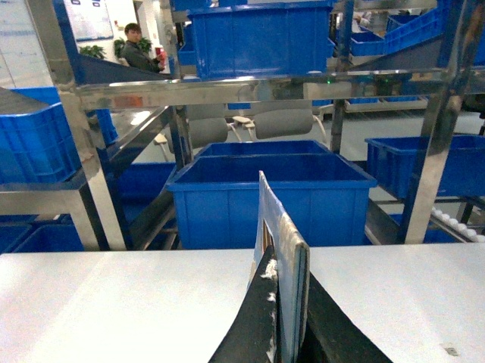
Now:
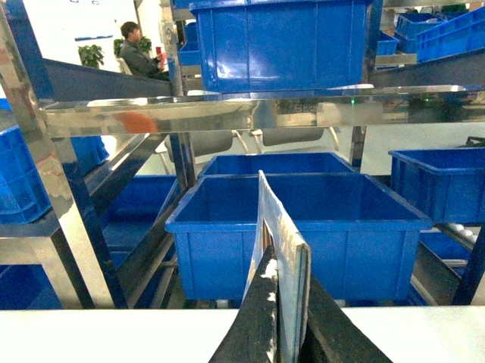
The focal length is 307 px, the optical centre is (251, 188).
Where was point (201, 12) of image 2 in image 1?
[196, 17]
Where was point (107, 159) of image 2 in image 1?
[116, 140]
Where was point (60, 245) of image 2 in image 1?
[86, 197]
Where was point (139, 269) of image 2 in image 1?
[145, 230]
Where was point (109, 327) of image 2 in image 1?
[123, 261]
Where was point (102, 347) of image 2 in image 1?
[119, 273]
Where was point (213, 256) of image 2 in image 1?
[205, 211]
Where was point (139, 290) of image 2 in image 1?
[144, 245]
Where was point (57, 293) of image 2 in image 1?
[82, 239]
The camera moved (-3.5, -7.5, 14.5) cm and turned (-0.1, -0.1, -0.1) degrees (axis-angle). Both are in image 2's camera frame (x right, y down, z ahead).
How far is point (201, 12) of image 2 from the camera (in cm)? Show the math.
Same point in image 1: (196, 17)
Lens distortion: small
Without the rotation = (196, 17) rotated by (0.1, 0.1, 0.1) degrees = (197, 16)
Shift in x = 197 - 201 = -4 px, too small to triangulate
Depth ≈ 58.4 cm
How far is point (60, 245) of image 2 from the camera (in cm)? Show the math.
Same point in image 1: (86, 197)
Lens distortion: small
Without the rotation = (86, 197) rotated by (0.1, 0.1, 0.1) degrees = (87, 196)
Shift in y = 196 - 245 = -49 px
Pixels from centre = 196 - 188 = 8 px
Depth = (focal length * move down - pixels from centre * move ahead) / shift = (307 * (-7.5) - 8 * 14.5) / (-49) = (-2302.5 - 116) / (-49) = -2418.5 / (-49) = 49.4 cm
